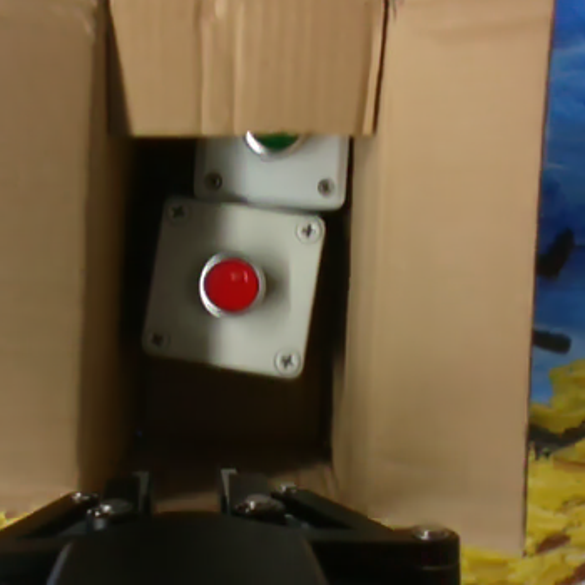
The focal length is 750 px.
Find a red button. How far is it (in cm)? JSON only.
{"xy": [229, 281], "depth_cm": 32.2}
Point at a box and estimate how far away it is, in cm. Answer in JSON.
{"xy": [91, 69], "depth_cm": 28.0}
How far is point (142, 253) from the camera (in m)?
0.371
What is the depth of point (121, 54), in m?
0.289
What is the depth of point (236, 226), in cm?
33.6
